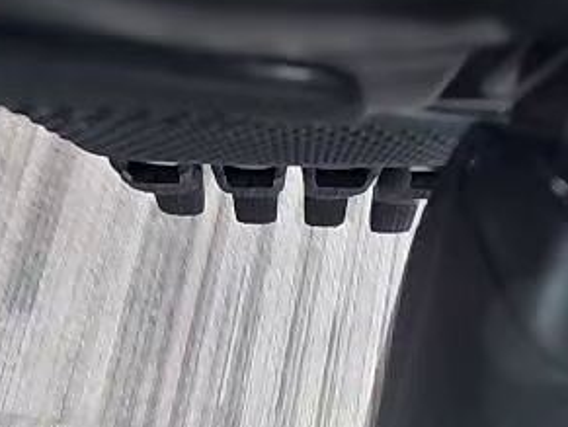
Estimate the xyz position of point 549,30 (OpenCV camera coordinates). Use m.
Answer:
(0.023, -0.016, 0.052)

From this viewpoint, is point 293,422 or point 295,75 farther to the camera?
point 293,422

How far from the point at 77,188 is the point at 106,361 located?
165 mm

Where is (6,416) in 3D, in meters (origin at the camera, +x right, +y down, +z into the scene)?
(-0.242, 0.178, 0.503)

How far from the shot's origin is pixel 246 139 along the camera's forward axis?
6.5 centimetres

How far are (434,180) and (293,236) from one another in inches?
20.84

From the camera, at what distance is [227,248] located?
23.11 inches

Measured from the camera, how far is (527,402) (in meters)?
0.067

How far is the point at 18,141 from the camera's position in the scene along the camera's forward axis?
1.831 ft

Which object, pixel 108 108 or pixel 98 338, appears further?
pixel 98 338

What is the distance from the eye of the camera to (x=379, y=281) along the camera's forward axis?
2.045 feet

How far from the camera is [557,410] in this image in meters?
0.066

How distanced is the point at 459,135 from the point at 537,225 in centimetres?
1.3

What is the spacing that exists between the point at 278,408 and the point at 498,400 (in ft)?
1.727

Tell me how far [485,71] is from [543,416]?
0.136 feet

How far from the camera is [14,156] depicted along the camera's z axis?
21.84 inches

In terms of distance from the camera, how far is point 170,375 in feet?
1.786

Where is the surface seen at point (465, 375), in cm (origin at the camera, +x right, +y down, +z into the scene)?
(2.3, 2.0, 6.9)

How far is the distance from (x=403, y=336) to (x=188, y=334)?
50.1 cm

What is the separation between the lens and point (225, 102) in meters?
0.055
